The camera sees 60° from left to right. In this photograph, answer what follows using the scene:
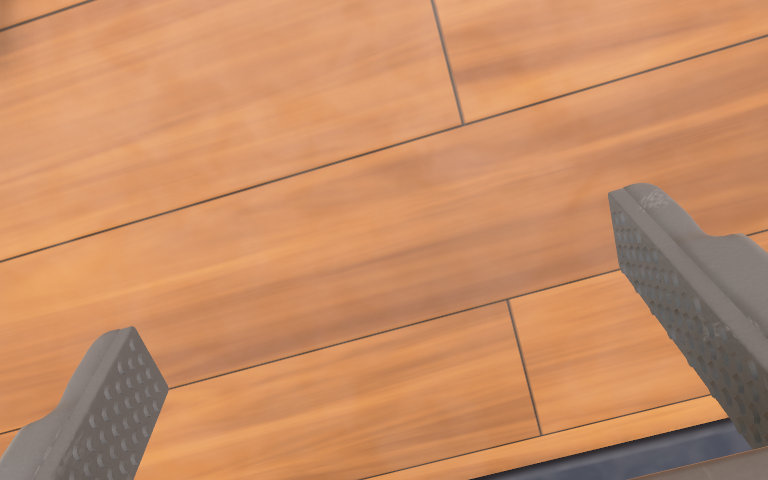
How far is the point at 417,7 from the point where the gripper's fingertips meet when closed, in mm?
235

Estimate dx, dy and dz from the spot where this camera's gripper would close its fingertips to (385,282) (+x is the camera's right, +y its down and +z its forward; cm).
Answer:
(0.3, 1.4, 26.4)

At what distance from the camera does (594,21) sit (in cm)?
35.2

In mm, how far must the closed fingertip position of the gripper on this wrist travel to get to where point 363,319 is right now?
279

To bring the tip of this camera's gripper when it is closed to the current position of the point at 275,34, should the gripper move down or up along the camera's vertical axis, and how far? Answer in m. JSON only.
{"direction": "up", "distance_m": 0.121}

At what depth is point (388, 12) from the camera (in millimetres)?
347

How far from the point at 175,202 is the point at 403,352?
17.4 centimetres

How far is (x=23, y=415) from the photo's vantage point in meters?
0.456

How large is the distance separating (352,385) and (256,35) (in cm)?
23.6

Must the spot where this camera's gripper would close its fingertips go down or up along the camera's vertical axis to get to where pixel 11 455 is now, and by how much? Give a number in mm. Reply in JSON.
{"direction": "down", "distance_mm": 26}

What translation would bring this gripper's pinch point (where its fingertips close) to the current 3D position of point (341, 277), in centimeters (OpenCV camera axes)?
(-2.4, 1.1, 26.2)

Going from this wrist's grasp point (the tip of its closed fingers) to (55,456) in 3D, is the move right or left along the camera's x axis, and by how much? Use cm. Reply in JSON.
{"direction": "left", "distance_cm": 5.6}

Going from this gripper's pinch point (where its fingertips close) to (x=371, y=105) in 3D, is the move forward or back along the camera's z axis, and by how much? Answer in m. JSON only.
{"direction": "forward", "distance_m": 0.214}

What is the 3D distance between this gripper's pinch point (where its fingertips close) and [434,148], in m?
0.237

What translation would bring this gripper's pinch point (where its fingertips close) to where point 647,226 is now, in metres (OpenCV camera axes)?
(0.053, -0.016, -0.027)

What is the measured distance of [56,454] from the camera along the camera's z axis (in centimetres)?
11.8

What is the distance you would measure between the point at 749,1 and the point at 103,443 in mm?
369

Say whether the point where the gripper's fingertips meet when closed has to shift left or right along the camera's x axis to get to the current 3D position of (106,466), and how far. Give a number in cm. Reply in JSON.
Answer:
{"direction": "left", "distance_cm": 5.2}

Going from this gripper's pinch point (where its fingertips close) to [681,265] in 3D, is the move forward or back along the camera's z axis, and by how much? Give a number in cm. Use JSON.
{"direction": "back", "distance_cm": 4.1}

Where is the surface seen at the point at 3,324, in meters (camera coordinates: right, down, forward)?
(-0.243, 0.054, 0.424)
